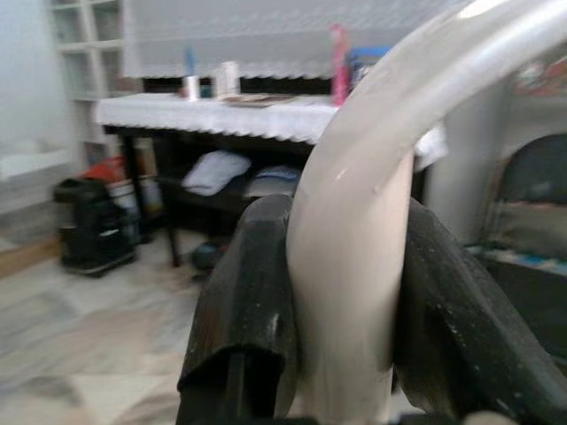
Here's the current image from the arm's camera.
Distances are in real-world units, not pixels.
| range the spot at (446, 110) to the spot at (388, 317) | 4 centimeters. |
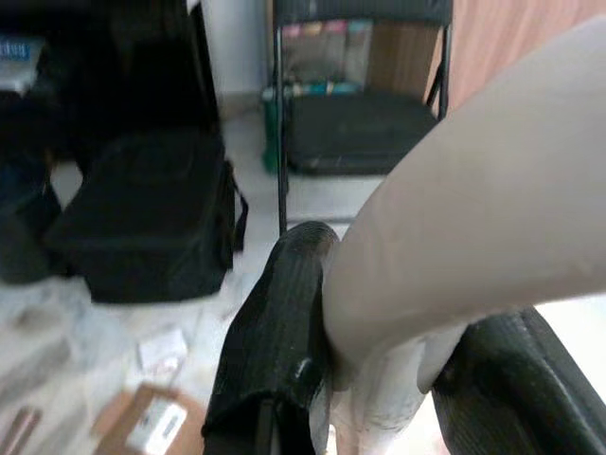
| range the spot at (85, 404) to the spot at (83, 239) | 35 centimeters. |
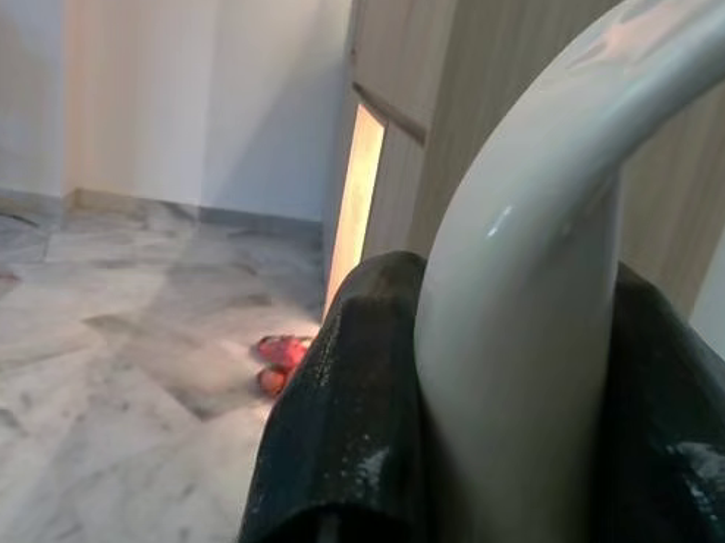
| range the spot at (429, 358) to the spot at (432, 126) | 74 centimeters. |
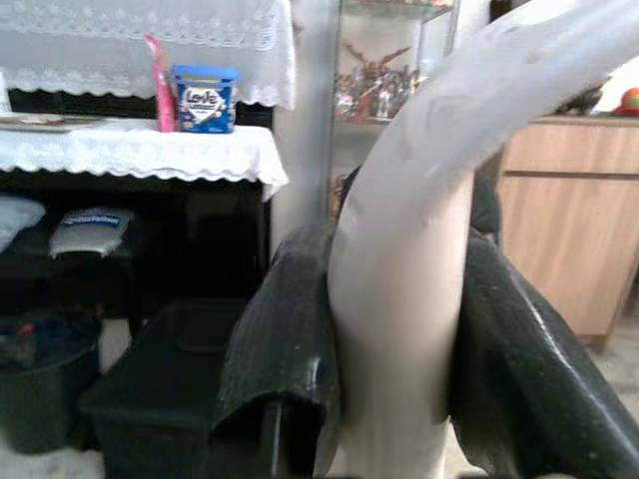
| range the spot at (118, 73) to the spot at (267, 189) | 59 centimeters. |
